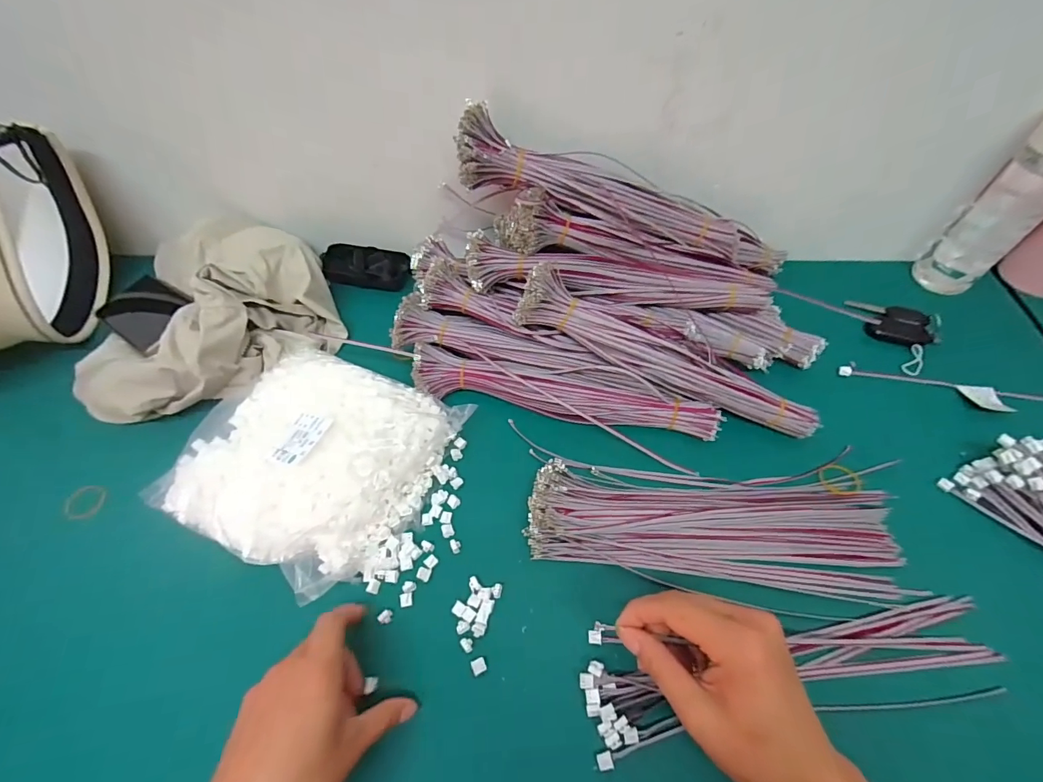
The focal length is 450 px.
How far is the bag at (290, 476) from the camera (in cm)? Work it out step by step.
Edge pixels: (371, 370), (243, 561)
Actual size: about 20.4 cm
Apparent size = sqrt((371 - 243)^2 + (561 - 370)^2) = 230 px
Depth = focal length * actual size / apparent size = 450 * 20.4 / 230 = 39.9 cm
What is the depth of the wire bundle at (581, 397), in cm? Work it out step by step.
Edge pixels: (413, 366), (718, 432)
Actual size: about 29.9 cm
Apparent size = sqrt((718 - 413)^2 + (432 - 366)^2) = 312 px
Depth = focal length * actual size / apparent size = 450 * 29.9 / 312 = 43.1 cm
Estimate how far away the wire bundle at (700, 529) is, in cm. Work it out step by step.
Edge pixels: (526, 521), (896, 541)
Actual size: about 30.7 cm
Apparent size = sqrt((896 - 526)^2 + (541 - 521)^2) = 371 px
Depth = focal length * actual size / apparent size = 450 * 30.7 / 371 = 37.2 cm
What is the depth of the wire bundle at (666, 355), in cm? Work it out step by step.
Edge pixels: (523, 288), (819, 424)
Actual size: about 30.1 cm
Apparent size = sqrt((819 - 523)^2 + (424 - 288)^2) = 326 px
Depth = focal length * actual size / apparent size = 450 * 30.1 / 326 = 41.5 cm
